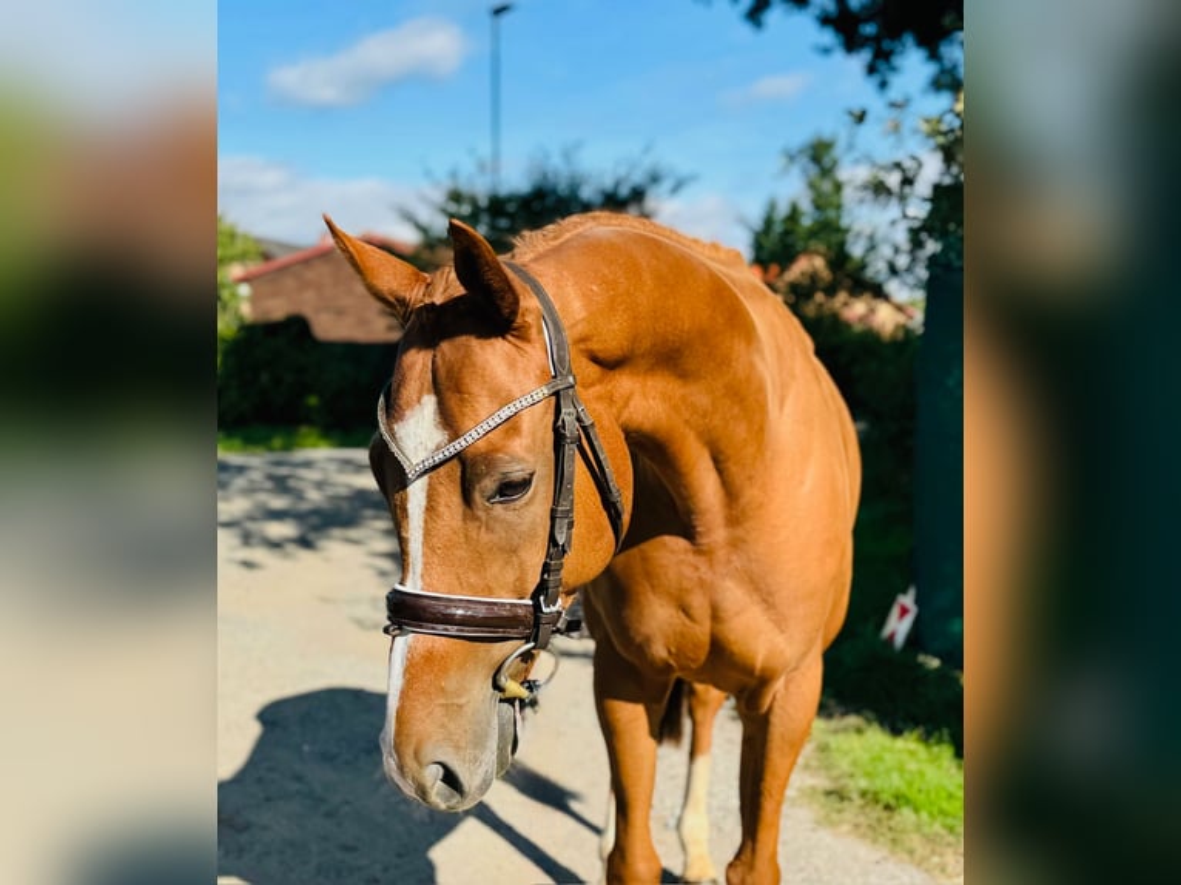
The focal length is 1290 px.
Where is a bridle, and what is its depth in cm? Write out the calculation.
Pixel: (560, 520)
Endpoints: (492, 683), (557, 310)
Size in the image = √((557 - 492)² + (683 - 310)²) = 379 px
Actual size ≈ 47.0 cm
Distance = focal length · actual size / size in the image = 1290 · 47.0 / 379 = 160.0 cm
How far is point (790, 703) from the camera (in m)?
2.15
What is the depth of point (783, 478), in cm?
201.8
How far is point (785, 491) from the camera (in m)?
2.02
